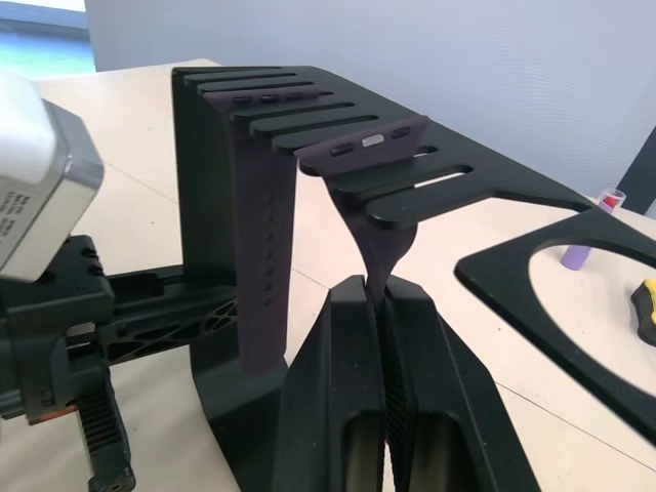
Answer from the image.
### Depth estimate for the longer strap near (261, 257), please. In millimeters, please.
135 mm

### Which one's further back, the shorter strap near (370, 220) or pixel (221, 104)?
pixel (221, 104)

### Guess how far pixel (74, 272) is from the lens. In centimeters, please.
12.0 cm

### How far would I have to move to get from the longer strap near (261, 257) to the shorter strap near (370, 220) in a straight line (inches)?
3.1 in

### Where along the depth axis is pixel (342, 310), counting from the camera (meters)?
0.074 m

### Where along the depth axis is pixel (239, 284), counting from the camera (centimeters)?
13.8 cm

